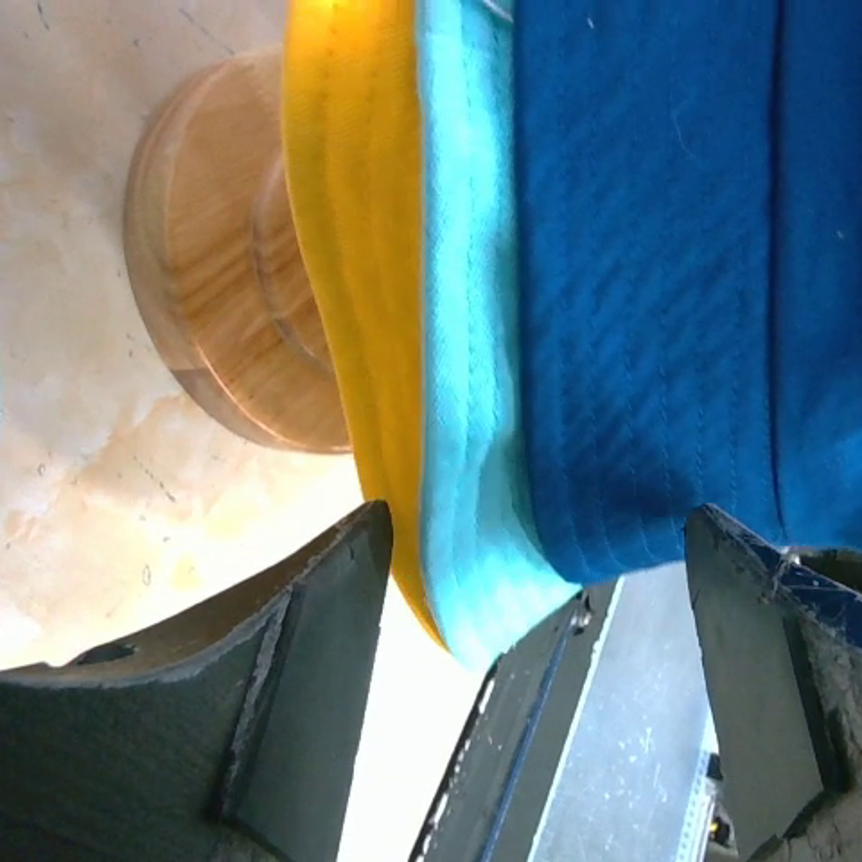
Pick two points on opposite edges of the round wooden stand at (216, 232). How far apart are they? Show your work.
Actual span: about 12.3 cm
Opposite edges: (189, 77), (253, 440)
Span in pixels = sqrt((253 - 189)^2 + (440 - 77)^2) = 369 px
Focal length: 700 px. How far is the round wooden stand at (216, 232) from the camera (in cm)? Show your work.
Distance from the camera = focal length * actual span / span in pixels = 700 * 12.3 / 369 = 23.3 cm
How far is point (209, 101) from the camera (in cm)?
21.9
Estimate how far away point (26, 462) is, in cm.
19.7
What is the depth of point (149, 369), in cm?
22.8
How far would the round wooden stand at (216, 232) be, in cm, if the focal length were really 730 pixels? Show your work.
Distance from the camera = focal length * actual span / span in pixels = 730 * 12.3 / 369 = 24.3 cm
